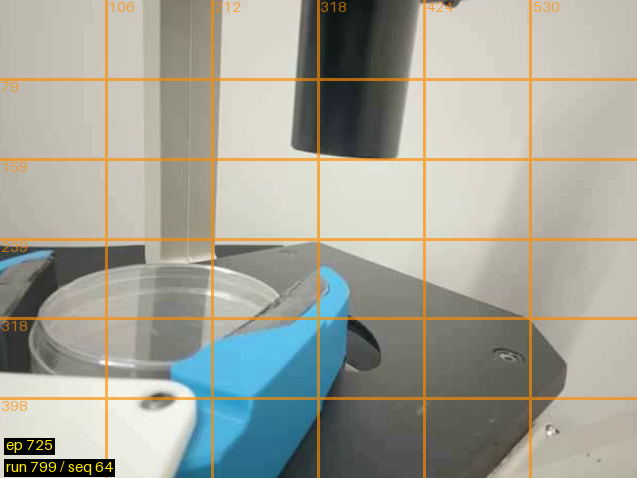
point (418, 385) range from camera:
15 centimetres
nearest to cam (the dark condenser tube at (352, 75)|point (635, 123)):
the dark condenser tube at (352, 75)
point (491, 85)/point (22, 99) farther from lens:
point (22, 99)
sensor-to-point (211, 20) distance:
23 centimetres
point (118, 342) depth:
14 centimetres
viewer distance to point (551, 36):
31 centimetres
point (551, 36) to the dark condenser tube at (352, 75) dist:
23 centimetres
